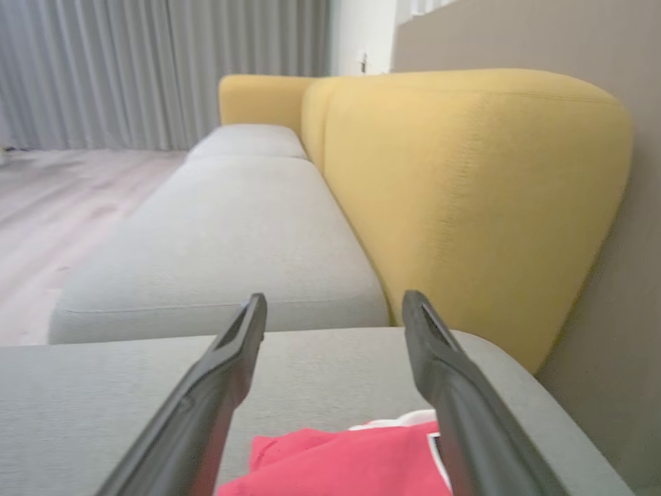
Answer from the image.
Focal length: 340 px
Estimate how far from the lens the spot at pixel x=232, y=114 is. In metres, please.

Roughly 2.56 m.

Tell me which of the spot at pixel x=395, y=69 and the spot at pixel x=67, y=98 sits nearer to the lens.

The spot at pixel x=395, y=69.

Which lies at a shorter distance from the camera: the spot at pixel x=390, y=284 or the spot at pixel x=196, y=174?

The spot at pixel x=390, y=284.

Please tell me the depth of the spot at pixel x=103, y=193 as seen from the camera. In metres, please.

Roughly 2.08 m.

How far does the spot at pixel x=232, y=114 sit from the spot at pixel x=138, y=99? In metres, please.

Roughly 1.27 m.

